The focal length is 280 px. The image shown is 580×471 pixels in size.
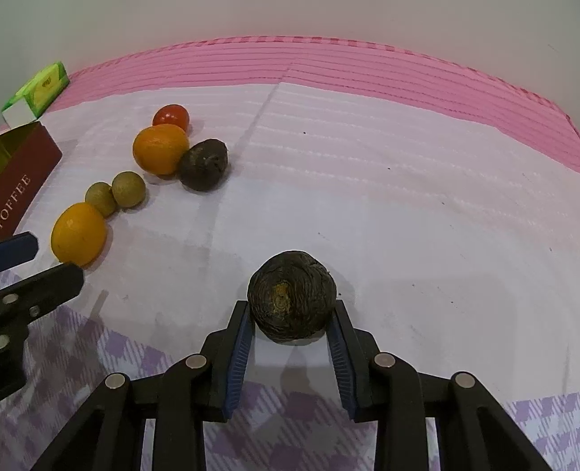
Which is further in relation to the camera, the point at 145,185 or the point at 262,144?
the point at 262,144

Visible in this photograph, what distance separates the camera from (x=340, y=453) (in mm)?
91

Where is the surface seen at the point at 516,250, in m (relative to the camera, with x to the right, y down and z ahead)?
(0.154, 0.009, 0.140)

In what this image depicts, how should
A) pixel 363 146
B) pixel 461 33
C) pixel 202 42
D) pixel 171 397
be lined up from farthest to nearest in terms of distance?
pixel 202 42, pixel 461 33, pixel 363 146, pixel 171 397

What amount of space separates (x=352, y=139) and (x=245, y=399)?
182mm

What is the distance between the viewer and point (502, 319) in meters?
0.117

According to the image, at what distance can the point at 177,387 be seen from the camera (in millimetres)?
64

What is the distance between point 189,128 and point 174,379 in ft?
0.662

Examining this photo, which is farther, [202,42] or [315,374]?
[202,42]

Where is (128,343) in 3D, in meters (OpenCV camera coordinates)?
(-0.085, 0.057, 0.119)

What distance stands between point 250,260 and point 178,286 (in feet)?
0.138

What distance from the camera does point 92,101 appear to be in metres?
0.279

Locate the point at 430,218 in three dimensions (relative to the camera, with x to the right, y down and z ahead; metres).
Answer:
(0.087, -0.010, 0.154)

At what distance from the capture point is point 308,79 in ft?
0.809

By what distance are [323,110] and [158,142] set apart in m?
0.136

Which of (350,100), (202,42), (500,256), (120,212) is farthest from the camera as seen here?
(202,42)

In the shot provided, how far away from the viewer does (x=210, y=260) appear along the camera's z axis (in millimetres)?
144

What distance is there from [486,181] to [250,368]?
208 mm

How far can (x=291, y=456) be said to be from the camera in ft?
0.298

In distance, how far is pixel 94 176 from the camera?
18.9 centimetres

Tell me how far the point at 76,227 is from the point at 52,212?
92mm

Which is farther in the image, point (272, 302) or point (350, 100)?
point (350, 100)

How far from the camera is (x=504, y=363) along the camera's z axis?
104 millimetres
